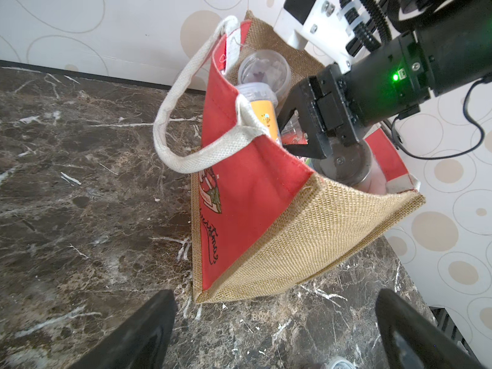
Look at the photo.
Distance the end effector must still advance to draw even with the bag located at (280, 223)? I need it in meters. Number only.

0.07

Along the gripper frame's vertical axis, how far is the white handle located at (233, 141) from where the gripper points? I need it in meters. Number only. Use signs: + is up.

0.04

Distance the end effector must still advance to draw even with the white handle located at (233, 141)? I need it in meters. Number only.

0.09

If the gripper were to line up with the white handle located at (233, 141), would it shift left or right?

left

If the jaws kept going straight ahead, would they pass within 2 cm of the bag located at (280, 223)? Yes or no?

yes

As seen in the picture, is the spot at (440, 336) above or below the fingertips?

below

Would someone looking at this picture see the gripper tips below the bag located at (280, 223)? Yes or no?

yes

